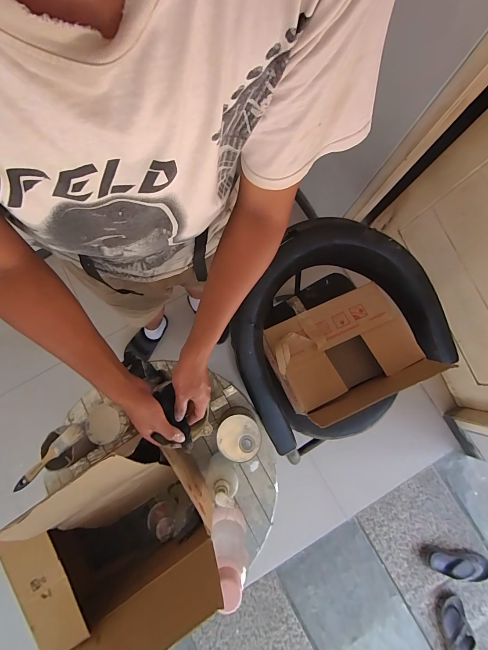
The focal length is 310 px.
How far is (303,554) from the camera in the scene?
147.0cm

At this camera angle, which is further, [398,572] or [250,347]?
[398,572]

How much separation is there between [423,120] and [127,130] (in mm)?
871

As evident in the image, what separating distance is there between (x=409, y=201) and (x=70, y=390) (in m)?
1.946

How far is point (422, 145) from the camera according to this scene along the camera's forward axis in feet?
2.814

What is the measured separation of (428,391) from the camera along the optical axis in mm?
1553

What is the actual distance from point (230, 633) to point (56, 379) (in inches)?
56.10

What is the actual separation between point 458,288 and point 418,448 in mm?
767

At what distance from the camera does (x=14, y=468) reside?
149.5 cm

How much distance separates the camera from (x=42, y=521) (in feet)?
1.736

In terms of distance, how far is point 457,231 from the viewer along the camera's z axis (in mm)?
1120

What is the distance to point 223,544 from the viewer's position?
2.121ft

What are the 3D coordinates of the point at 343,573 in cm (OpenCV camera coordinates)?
(41.0, 104.0, 144.9)

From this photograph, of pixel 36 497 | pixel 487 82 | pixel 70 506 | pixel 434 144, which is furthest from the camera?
pixel 36 497

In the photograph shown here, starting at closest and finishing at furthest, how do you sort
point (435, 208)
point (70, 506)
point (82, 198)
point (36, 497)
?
point (82, 198) → point (70, 506) → point (435, 208) → point (36, 497)

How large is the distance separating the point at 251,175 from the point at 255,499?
0.793 metres

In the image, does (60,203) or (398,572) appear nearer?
(60,203)

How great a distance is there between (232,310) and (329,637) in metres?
1.632

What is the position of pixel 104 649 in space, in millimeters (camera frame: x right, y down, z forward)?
(-239, 543, 564)

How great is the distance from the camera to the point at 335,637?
1.422 metres

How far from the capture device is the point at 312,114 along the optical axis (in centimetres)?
27.2

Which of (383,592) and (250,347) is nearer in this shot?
(250,347)

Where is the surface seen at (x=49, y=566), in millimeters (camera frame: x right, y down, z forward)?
(-365, 444, 600)
